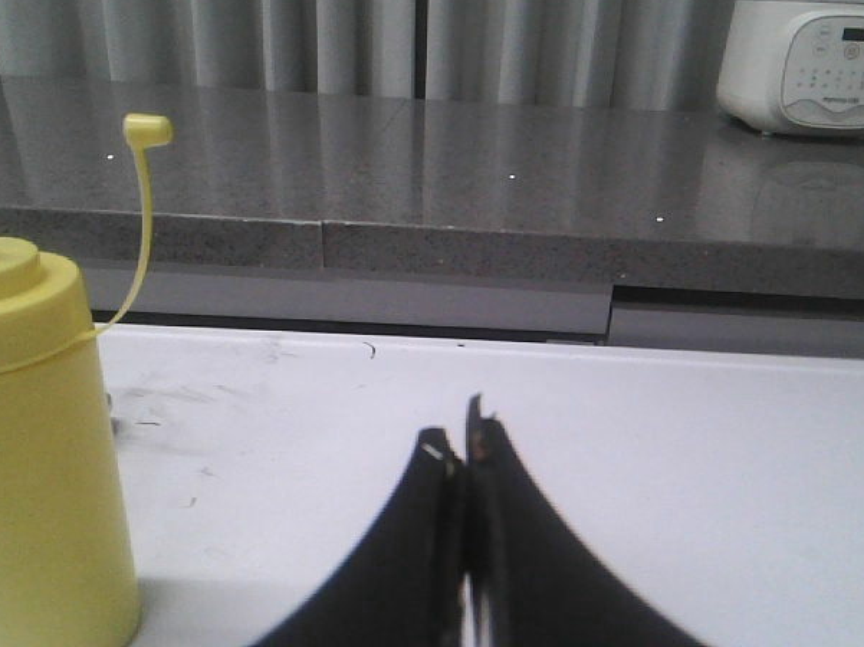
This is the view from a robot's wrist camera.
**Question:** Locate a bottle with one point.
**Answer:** <52, 460>

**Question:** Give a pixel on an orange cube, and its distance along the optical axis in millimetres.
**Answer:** orange cube not found

